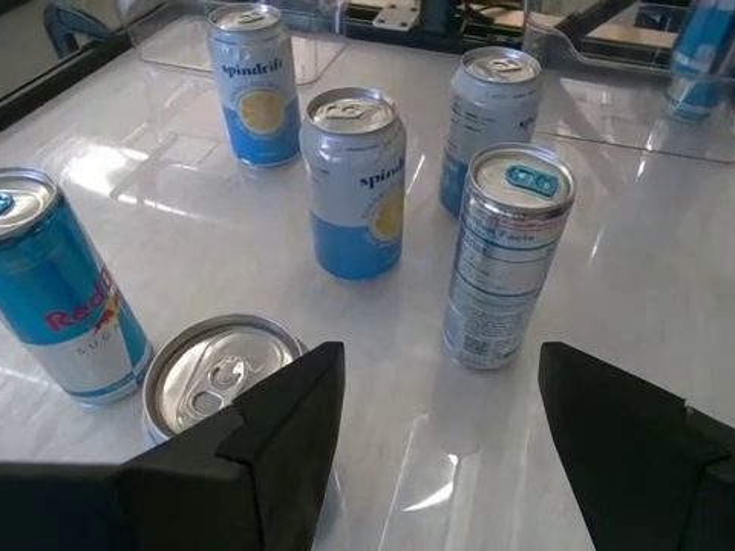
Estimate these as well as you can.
How far are the gripper fingertips from the silver-topped can at column 495, row 97, in cm? -> 26.7
